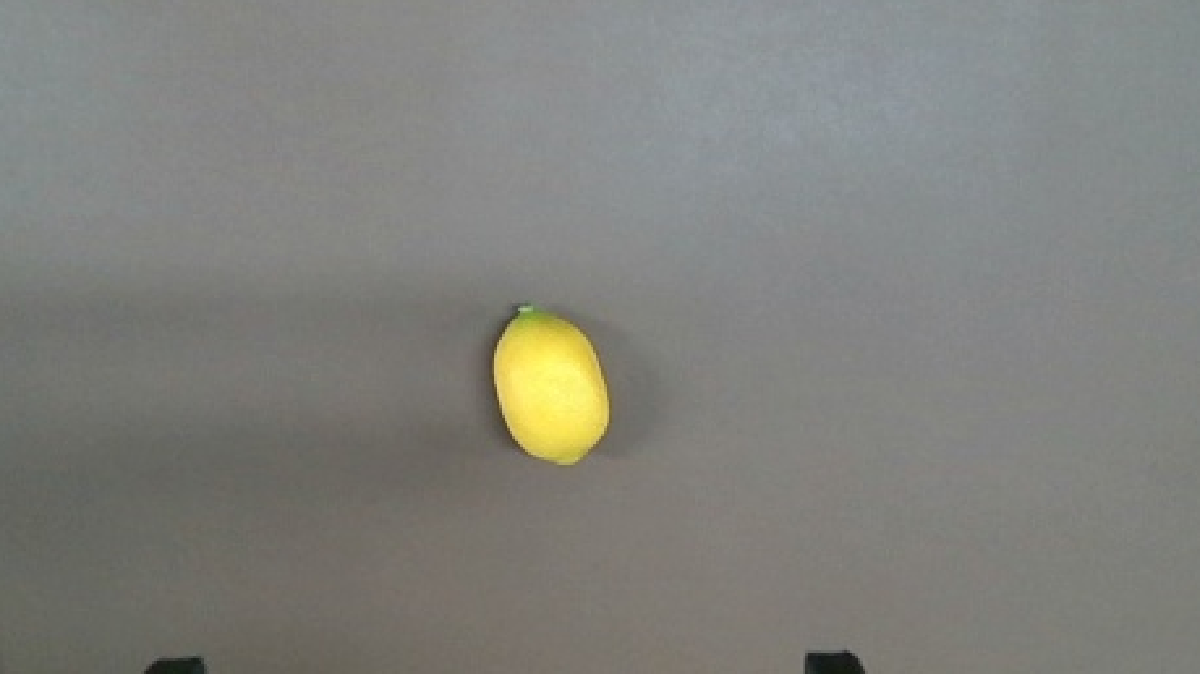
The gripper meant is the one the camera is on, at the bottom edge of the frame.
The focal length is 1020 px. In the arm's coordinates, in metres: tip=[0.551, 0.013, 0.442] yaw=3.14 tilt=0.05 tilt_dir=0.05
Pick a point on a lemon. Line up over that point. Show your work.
Lemon: at (550, 382)
Spot straight below the gripper: (585, 313)
Offset right in the picture ~ -0.018 m
Offset up in the picture ~ -0.030 m
Picture right, in the arm's axes = (cos(yaw), sin(yaw)) = (cos(3.14), sin(3.14)) = (-1.000, 0.002)
Picture up, in the arm's axes = (-sin(yaw), cos(yaw)) = (-0.002, -1.000)
Move = offset right * picture right + offset up * picture up = -0.018 * (-1.000, 0.002) + (-0.030) * (-0.002, -1.000) = (0.018, 0.030) m
Goal = tip + move = (0.551, 0.013) + (0.018, 0.030) = (0.569, 0.043) m
Length of the move = sqrt(0.018**2 + 0.030**2) = 0.035 m
Already lined up (within 0.02 m)? 0.035 >= 0.02, so no
